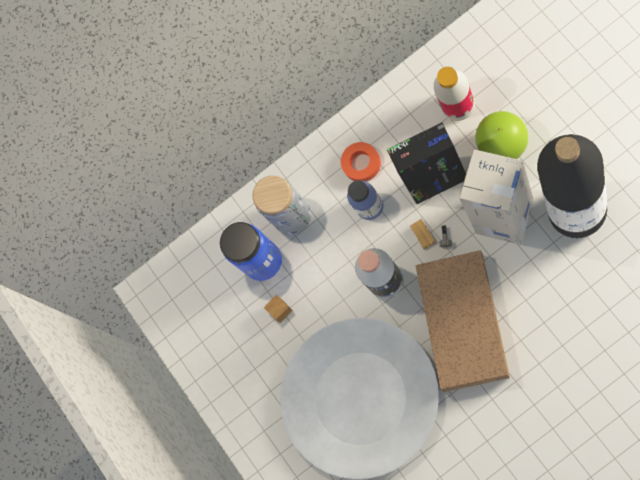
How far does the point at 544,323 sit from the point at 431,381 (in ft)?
0.615

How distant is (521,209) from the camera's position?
6.355ft

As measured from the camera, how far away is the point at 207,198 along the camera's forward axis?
2.819 meters

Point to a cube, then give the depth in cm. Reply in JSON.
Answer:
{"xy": [278, 308], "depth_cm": 205.6}

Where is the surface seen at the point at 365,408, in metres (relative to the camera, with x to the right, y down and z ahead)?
(0.068, 0.252, 2.014)

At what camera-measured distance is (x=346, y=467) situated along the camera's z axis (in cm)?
198.9

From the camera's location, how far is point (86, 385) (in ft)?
6.459

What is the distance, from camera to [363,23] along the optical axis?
9.294 ft

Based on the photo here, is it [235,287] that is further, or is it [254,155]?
[254,155]

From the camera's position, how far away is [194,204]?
2822 mm

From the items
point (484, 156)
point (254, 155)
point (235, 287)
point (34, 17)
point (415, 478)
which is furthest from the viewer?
point (34, 17)

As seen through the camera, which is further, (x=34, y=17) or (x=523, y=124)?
(x=34, y=17)

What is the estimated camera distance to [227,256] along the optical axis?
1979 millimetres

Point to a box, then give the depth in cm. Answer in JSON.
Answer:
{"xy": [497, 196], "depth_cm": 183.6}

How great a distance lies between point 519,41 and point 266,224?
1.601 feet

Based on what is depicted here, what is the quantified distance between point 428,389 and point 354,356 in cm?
12.6

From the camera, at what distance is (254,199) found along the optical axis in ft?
6.551

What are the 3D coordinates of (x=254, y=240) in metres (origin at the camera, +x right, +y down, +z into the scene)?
(-0.096, 0.001, 1.975)

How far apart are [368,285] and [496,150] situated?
0.279m
